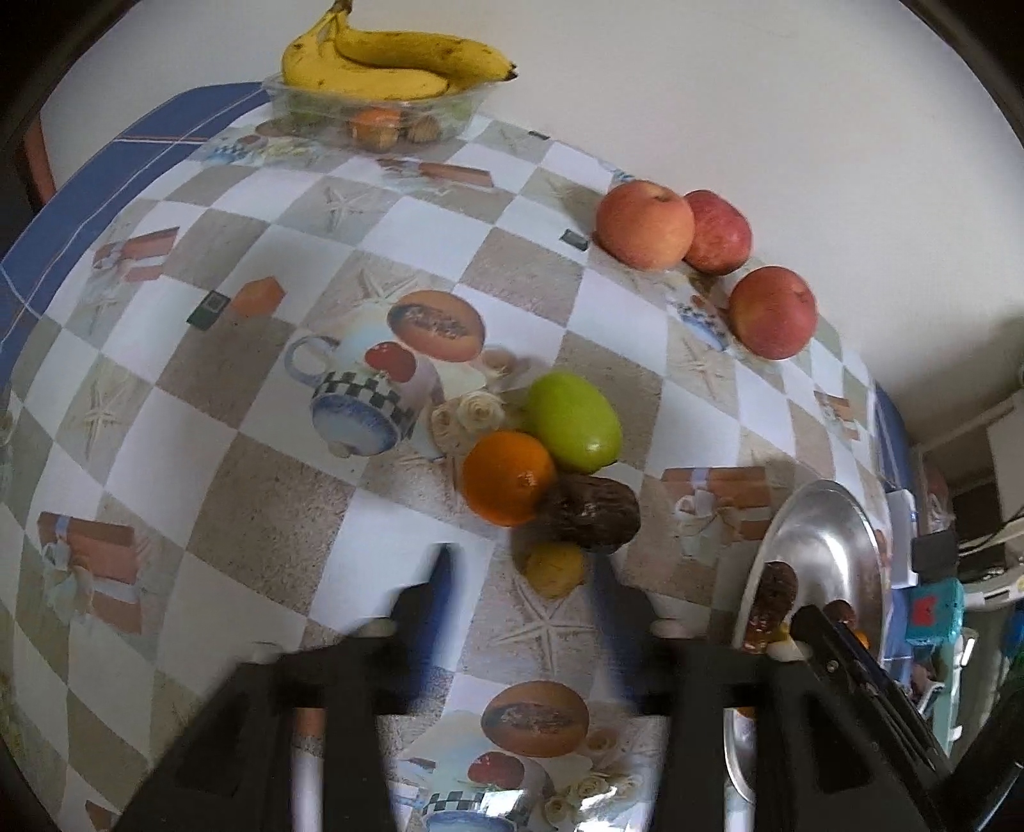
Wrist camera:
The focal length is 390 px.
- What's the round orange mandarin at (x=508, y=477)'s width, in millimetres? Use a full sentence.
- The span of the round orange mandarin at (x=508, y=477) from edge to edge is 34 mm.
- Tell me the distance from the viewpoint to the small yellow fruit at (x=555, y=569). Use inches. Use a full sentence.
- In camera coordinates, the small yellow fruit at (x=555, y=569) has a depth of 6.0 in.
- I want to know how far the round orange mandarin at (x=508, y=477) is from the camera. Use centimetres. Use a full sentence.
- In camera coordinates, the round orange mandarin at (x=508, y=477) has a depth of 14.9 cm.
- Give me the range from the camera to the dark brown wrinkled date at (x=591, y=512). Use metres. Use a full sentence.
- In camera coordinates, the dark brown wrinkled date at (x=591, y=512) has a depth of 0.142 m.
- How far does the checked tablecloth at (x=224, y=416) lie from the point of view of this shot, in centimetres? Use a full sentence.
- The checked tablecloth at (x=224, y=416) lies at roughly 14.7 cm from the camera.
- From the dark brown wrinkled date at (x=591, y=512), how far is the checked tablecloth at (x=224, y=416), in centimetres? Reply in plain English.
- Straight-line distance, the dark brown wrinkled date at (x=591, y=512) to the checked tablecloth at (x=224, y=416): 16.9 cm.
